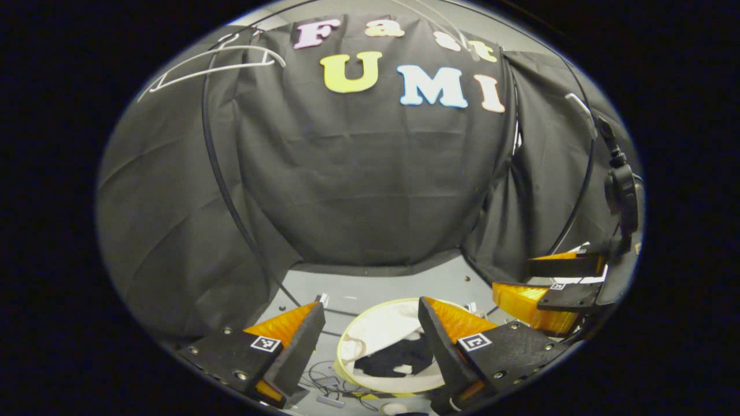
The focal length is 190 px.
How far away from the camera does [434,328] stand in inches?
3.24

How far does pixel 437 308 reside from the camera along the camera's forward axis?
0.105 meters

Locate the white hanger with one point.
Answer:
[214,67]

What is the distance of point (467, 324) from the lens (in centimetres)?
7.6

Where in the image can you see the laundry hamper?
(353, 337)
